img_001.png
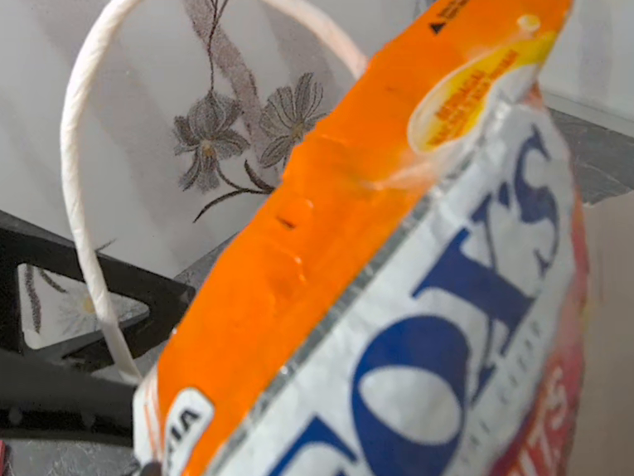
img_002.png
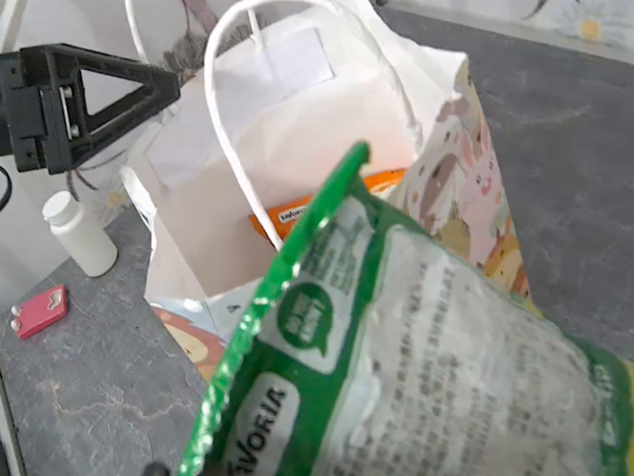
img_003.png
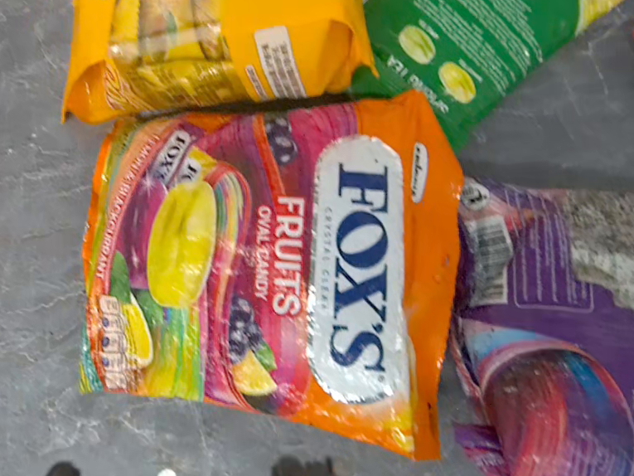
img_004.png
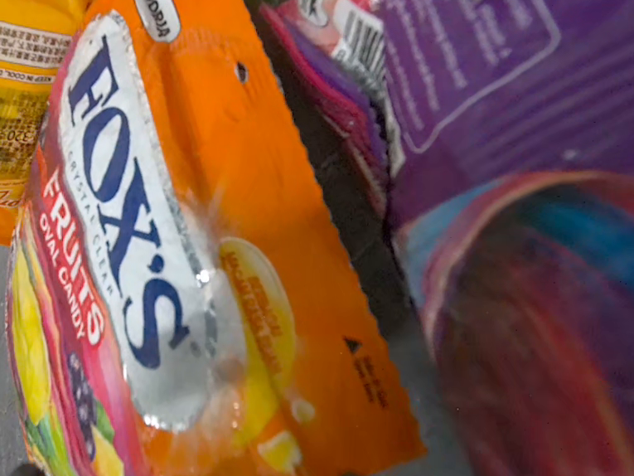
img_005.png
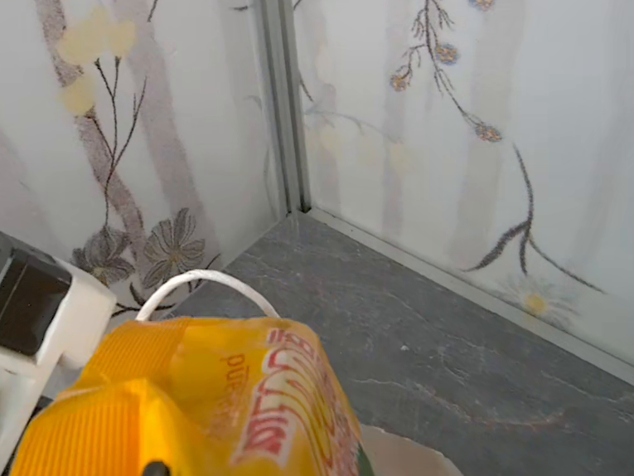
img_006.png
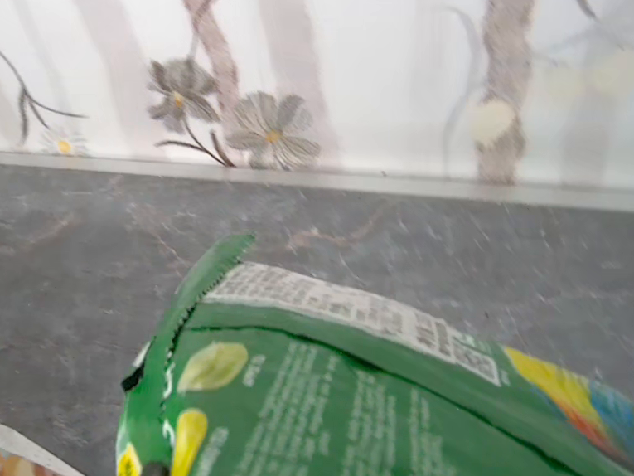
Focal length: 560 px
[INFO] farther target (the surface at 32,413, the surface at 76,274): The surface at 76,274.
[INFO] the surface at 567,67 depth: 51.1 cm.
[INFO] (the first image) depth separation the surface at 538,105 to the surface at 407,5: 53.6 cm.
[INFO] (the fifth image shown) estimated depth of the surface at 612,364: 62.3 cm.
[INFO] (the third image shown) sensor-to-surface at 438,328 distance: 24.6 cm.
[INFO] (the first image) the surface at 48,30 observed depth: 42.2 cm.
